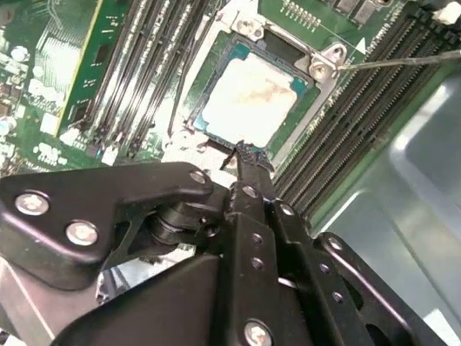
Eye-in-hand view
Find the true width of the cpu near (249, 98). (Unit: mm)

43 millimeters

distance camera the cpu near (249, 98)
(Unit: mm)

189 millimeters

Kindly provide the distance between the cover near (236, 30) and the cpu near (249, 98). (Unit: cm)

3.5 centimeters

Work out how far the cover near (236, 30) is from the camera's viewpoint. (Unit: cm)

17.3 centimeters

